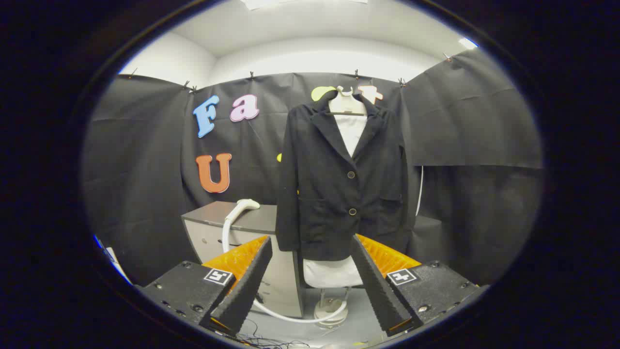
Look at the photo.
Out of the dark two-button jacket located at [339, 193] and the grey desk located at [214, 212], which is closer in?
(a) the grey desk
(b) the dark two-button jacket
b
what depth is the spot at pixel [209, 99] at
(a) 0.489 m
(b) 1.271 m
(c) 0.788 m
c
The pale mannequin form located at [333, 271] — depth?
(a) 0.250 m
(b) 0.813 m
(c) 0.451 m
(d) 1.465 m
c
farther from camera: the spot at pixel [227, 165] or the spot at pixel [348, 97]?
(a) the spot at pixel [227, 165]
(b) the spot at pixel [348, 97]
a
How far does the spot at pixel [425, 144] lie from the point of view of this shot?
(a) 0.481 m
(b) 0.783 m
b
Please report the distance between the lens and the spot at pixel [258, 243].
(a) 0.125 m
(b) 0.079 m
a
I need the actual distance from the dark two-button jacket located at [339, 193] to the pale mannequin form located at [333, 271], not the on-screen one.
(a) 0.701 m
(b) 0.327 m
b
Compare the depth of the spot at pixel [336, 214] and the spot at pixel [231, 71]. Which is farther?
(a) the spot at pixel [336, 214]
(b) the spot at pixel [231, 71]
b
